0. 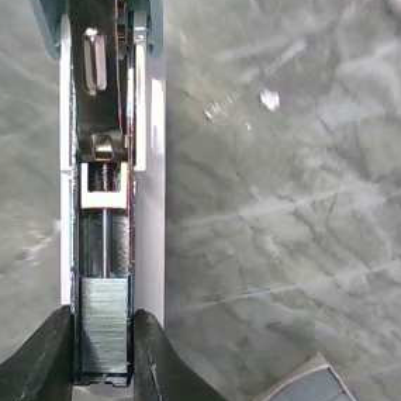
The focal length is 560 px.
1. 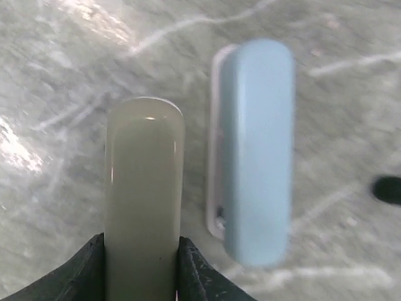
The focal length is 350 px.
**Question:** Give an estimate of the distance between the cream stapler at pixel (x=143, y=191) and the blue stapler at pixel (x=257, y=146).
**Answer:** That's roughly 63 mm.

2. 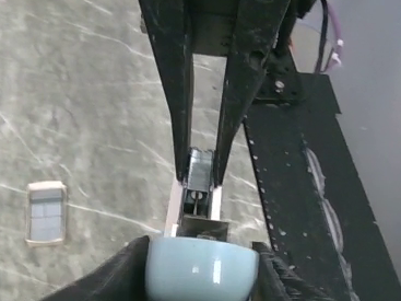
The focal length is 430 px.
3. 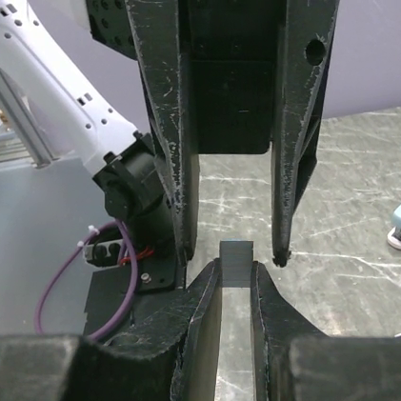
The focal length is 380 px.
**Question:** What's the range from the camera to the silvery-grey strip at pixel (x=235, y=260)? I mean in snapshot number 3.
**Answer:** 145 mm or so.

